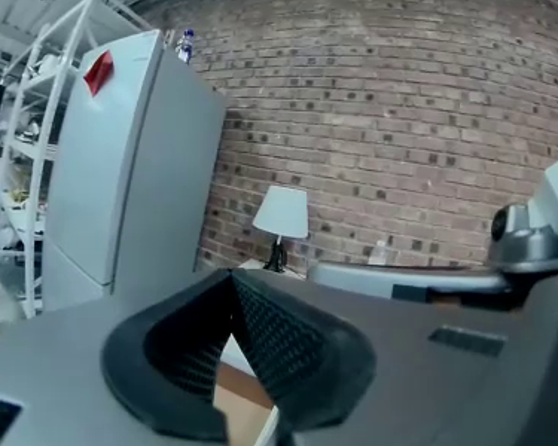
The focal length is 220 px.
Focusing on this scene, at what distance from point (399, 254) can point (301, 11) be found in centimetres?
127.4

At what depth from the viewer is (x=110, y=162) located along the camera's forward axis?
0.534m

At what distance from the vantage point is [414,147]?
864 millimetres

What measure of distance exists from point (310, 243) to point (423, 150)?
1.980 ft

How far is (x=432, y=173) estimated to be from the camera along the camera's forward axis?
0.861m

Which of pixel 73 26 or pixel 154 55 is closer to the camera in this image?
pixel 154 55

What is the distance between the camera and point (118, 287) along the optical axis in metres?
0.660

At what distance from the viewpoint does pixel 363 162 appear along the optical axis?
922mm

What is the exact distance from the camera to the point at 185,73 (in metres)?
0.641

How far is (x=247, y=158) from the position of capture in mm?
1048

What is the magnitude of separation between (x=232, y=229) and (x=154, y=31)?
906 mm

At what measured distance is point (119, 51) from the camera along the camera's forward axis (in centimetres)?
49.1

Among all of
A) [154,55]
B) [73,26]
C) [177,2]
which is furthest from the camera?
[177,2]

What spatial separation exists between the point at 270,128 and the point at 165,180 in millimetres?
550

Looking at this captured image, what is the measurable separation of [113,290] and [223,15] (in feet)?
5.194

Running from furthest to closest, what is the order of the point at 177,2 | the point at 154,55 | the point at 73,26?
the point at 177,2
the point at 73,26
the point at 154,55

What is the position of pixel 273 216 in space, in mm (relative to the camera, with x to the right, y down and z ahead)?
(-20, -23, 825)

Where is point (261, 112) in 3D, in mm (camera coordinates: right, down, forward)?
(-72, -532, 1004)

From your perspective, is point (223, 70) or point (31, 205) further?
point (223, 70)

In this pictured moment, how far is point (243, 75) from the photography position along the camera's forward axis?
1003 mm

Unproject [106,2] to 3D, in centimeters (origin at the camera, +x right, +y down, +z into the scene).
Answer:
(-84.6, -109.2, 56.0)

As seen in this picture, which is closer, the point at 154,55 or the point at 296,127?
the point at 154,55

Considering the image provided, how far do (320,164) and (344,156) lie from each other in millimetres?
105
